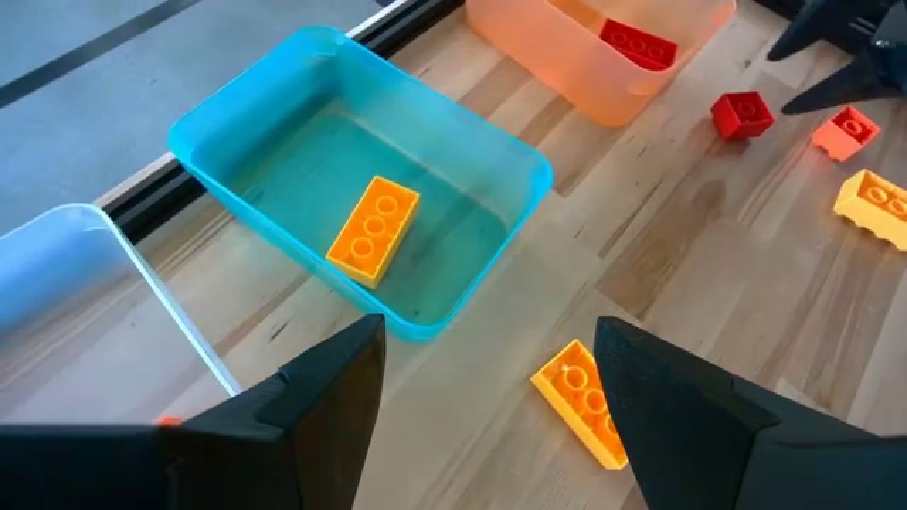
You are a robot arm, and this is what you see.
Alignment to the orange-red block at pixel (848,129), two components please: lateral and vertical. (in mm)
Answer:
right 301 and up 29
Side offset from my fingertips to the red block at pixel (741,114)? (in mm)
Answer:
right 213
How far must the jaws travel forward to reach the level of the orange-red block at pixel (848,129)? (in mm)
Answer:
280
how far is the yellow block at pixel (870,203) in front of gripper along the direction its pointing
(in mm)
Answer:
231
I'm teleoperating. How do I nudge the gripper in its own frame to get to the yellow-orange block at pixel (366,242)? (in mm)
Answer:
left 64, down 29 and forward 164
